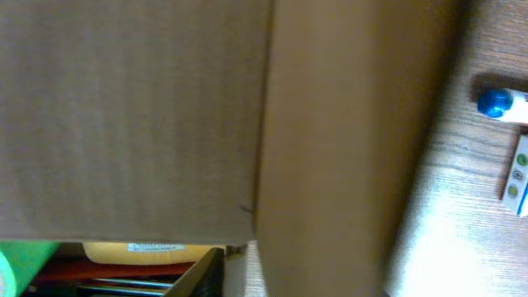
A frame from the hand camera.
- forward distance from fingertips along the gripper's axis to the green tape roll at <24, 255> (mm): 22
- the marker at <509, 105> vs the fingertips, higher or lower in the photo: higher
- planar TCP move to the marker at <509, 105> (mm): right by 116, then up by 36
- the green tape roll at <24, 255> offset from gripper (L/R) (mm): left by 111
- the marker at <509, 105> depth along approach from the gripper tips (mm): 69
